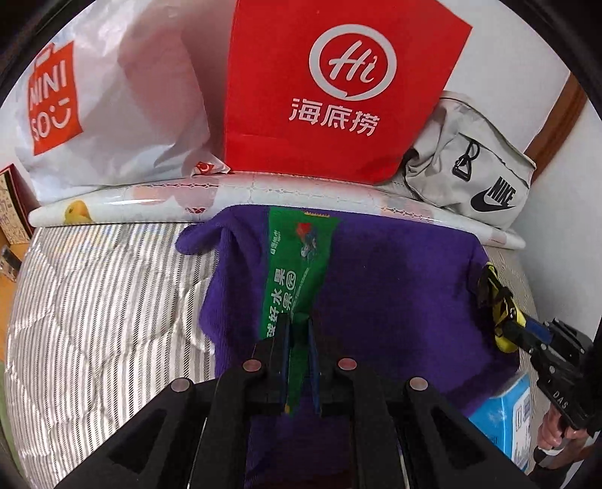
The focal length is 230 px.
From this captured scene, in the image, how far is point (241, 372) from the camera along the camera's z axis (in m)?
0.07

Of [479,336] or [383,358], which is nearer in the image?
[383,358]

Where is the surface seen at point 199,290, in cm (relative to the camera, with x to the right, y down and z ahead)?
(-8.2, 2.5, 18.1)

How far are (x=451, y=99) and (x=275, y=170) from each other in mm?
266

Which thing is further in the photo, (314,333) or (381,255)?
(381,255)

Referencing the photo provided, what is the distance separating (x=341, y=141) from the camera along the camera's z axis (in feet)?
0.76

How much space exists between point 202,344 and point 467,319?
0.29m

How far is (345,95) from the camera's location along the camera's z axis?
0.18 m

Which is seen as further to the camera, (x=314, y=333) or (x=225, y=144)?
(x=225, y=144)

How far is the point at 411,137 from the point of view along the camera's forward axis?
22.9cm

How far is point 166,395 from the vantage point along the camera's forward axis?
0.06 m

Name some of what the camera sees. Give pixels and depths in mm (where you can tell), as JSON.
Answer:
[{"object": "grey-striped quilted bed cover", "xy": [94, 301]}, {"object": "spread purple fleece cloth", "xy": [395, 282], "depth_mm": 223}, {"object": "white plastic Miniso bag", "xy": [113, 94]}, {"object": "long green plastic snack packet", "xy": [297, 263], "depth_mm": 106}, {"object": "red paper shopping bag", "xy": [339, 87], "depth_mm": 173}, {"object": "rolled white printed sheet", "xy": [151, 201], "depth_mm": 173}]

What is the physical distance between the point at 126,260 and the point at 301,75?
0.779 ft

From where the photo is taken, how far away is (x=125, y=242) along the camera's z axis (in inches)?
7.20

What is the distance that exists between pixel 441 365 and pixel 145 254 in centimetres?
31.0

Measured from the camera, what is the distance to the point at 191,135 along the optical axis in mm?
193

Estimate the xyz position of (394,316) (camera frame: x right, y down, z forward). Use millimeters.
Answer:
(93, 53, 204)

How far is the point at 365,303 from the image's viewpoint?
0.20 meters
